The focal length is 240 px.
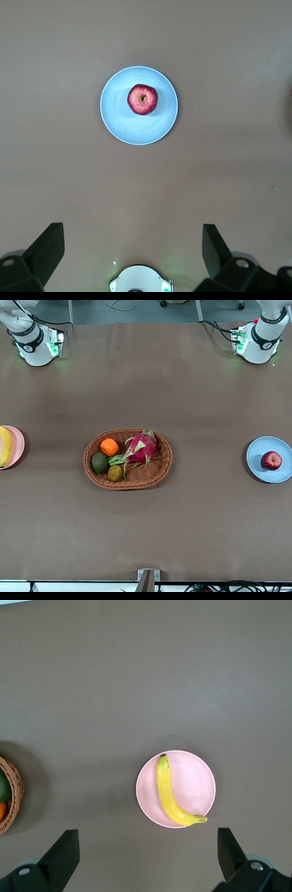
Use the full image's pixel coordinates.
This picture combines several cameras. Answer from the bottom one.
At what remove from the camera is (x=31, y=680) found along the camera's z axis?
0.615 m

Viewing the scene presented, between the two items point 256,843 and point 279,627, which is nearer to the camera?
point 279,627

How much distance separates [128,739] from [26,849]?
1.346 ft

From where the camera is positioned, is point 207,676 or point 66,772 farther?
point 66,772

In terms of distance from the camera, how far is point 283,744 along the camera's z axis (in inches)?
22.22

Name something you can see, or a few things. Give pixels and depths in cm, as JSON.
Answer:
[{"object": "pink plate", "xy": [196, 779], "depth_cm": 58.7}, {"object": "banana", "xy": [170, 797], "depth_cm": 57.7}]

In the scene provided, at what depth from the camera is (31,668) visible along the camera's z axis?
24.12 inches

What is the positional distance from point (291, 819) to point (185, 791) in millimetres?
286

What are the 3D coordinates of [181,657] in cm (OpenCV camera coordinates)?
(8.9, -21.7, 57.2)

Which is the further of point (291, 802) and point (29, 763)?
point (29, 763)

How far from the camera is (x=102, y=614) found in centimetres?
58.3

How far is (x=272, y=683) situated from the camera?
0.555 metres

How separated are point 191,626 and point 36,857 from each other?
2.380 ft

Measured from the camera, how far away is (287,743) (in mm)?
563

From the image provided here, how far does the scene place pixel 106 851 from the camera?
63.6 cm

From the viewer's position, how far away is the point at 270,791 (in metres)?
0.578

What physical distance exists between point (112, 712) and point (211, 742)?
0.858ft

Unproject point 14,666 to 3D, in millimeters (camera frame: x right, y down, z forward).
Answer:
(-330, -202, 616)
